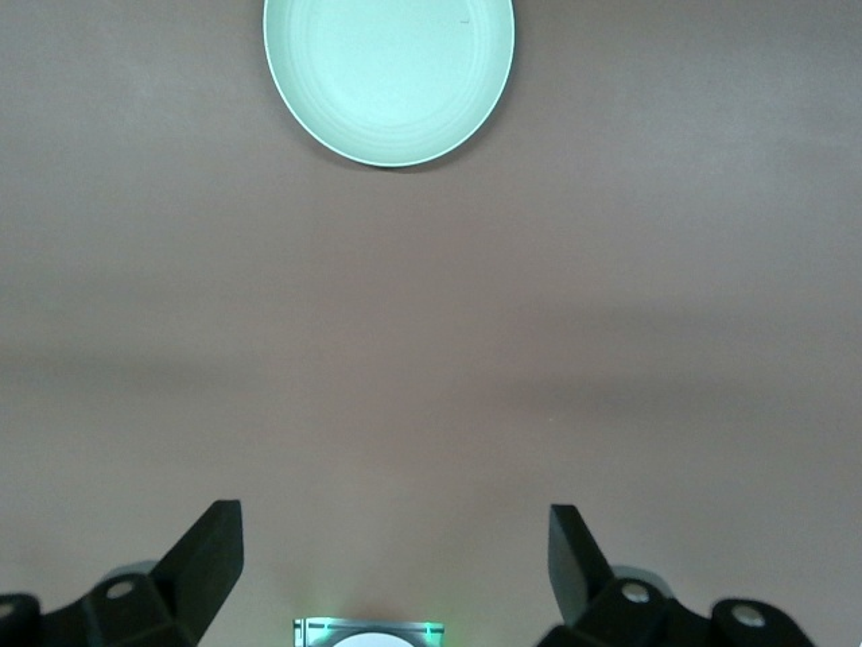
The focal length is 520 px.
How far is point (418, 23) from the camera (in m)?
0.484
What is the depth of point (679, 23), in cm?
49.1
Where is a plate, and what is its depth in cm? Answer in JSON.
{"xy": [391, 80], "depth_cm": 49.5}
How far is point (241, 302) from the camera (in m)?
0.555
